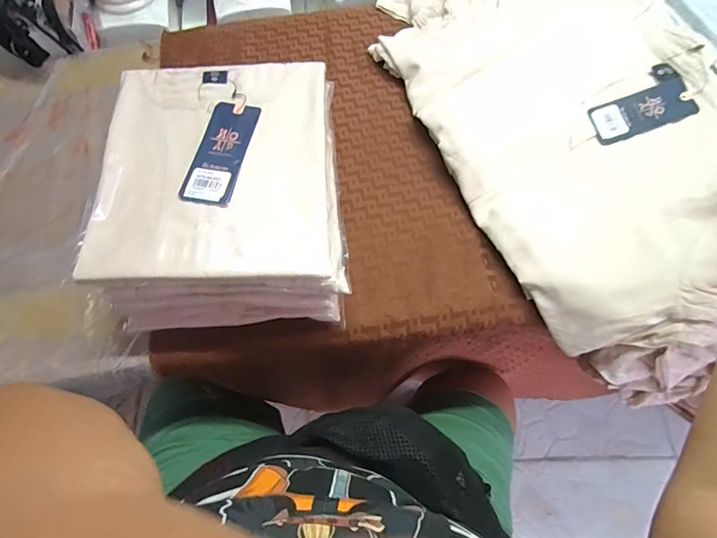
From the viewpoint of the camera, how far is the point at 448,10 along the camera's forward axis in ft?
1.828

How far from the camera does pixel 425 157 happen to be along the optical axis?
50.6 centimetres

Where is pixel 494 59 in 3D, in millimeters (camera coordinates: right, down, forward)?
(166, -259, 520)

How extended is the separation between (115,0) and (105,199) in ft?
1.550

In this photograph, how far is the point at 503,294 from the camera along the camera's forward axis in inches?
16.80

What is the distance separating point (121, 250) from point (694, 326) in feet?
1.622

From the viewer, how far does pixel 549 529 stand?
94.5 centimetres

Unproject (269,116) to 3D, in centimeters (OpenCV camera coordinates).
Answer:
(-8.8, -14.8, 39.0)

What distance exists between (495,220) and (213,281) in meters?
0.294

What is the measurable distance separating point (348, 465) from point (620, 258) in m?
0.315

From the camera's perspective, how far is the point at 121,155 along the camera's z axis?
0.357 meters

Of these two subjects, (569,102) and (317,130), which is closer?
(317,130)

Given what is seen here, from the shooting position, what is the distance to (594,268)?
400 mm

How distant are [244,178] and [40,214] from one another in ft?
1.025

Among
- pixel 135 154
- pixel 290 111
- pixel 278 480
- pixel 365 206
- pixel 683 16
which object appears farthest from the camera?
pixel 683 16

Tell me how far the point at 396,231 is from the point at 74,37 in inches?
21.35

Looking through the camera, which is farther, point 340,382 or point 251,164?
point 340,382

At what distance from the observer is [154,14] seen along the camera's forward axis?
65.2cm

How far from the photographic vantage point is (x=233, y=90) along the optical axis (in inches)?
16.04

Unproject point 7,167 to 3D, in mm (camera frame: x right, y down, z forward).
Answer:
(-447, -129, 481)

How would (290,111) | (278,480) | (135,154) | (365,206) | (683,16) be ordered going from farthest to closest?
1. (683,16)
2. (365,206)
3. (290,111)
4. (135,154)
5. (278,480)

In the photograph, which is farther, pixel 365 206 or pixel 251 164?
pixel 365 206

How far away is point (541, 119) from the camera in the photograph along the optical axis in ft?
1.580
